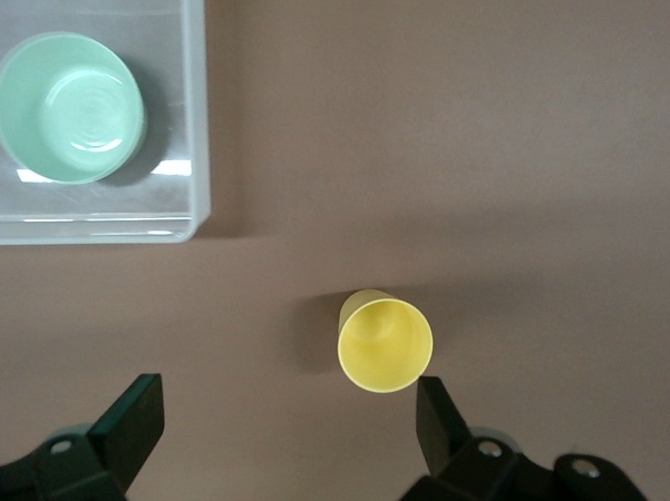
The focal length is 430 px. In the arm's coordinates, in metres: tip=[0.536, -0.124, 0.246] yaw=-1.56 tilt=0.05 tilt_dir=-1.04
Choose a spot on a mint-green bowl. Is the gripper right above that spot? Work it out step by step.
Mint-green bowl: at (66, 108)
Going straight down, the gripper lands at: (295, 287)
Gap right in the picture ≈ -0.204 m
Gap up in the picture ≈ 0.169 m
Picture right, in the arm's axes = (cos(yaw), sin(yaw)) = (cos(-1.56), sin(-1.56)) = (0.011, -1.000)
Picture up, in the arm's axes = (-sin(yaw), cos(yaw)) = (1.000, 0.011)
Move = gap right × picture right + gap up × picture up = -0.204 × (0.011, -1.000) + 0.169 × (1.000, 0.011) = (0.167, 0.206) m
Goal = tip + move = (0.536, -0.124) + (0.167, 0.206) = (0.703, 0.082) m
Length of the move = √(0.167² + 0.206²) = 0.265 m
Lined up (within 0.02 m)? 0.265 ≥ 0.02, so no
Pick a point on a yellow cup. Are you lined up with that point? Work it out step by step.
Yellow cup: at (384, 333)
Going straight down, the gripper lands at: (295, 287)
Gap right in the picture ≈ 0.083 m
Gap up in the picture ≈ -0.044 m
Picture right, in the arm's axes = (cos(yaw), sin(yaw)) = (cos(-1.56), sin(-1.56)) = (0.011, -1.000)
Picture up, in the arm's axes = (-sin(yaw), cos(yaw)) = (1.000, 0.011)
Move = gap right × picture right + gap up × picture up = 0.083 × (0.011, -1.000) + (-0.044) × (1.000, 0.011) = (-0.043, -0.083) m
Goal = tip + move = (0.536, -0.124) + (-0.043, -0.083) = (0.493, -0.207) m
Length of the move = √((-0.043)² + (-0.083)²) = 0.093 m
Lined up (within 0.02 m)? 0.093 ≥ 0.02, so no
